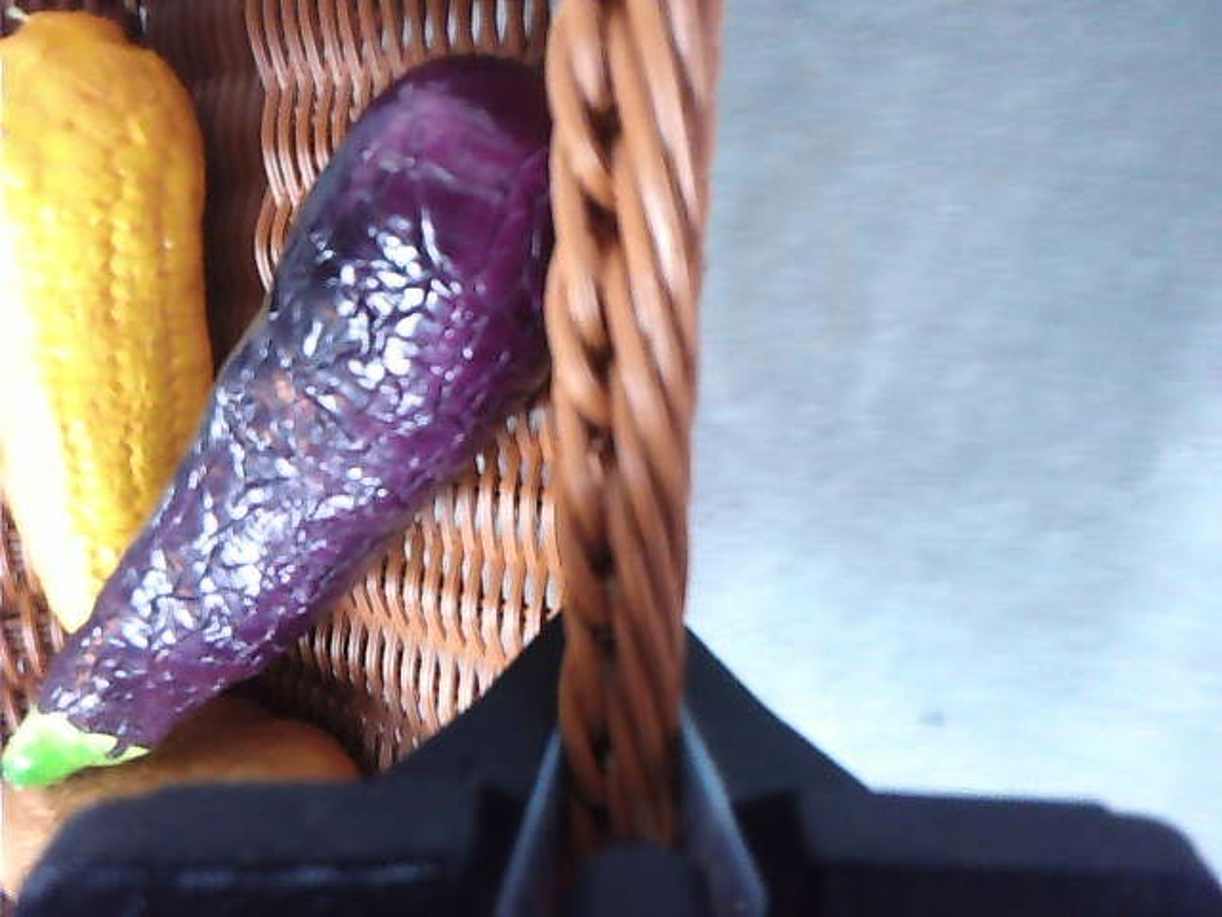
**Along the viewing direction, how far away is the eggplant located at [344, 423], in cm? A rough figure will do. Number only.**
14

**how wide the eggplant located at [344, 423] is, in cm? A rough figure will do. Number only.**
4

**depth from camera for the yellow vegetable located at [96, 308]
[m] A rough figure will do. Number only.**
0.18

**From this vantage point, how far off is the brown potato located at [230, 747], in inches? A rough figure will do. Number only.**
8

